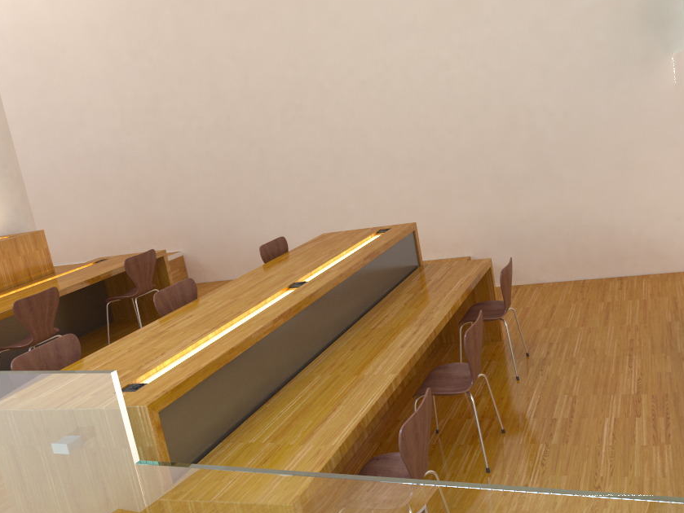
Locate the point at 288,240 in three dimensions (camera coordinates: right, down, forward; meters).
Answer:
(-0.55, -0.16, 7.37)

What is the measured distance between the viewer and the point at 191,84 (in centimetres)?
736

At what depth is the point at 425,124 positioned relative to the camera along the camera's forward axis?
6.54 m

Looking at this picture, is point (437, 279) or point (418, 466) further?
point (437, 279)

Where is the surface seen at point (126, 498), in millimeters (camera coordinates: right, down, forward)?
(-722, 815, 2442)

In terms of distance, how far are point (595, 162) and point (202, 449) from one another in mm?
4528

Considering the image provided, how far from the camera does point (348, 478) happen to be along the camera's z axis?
200cm

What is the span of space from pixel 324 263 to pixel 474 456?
1.47 m

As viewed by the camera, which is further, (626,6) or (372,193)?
(372,193)

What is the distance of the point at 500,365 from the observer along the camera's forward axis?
15.4ft

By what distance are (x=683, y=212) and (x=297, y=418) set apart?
4349mm

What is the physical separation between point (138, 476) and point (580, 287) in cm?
459

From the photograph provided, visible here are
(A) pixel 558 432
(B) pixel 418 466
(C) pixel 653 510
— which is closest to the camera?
(C) pixel 653 510

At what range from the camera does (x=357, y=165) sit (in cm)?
689

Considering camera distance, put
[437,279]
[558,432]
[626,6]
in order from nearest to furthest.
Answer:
1. [558,432]
2. [437,279]
3. [626,6]

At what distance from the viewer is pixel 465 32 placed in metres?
6.22

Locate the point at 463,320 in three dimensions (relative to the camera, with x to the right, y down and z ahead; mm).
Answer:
(770, 406, 4559)

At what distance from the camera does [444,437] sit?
3.84 m

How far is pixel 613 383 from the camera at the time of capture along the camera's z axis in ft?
13.5

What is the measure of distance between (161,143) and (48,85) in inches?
61.0

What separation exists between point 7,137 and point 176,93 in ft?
5.59

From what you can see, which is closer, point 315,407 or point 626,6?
point 315,407

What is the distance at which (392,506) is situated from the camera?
1954 millimetres
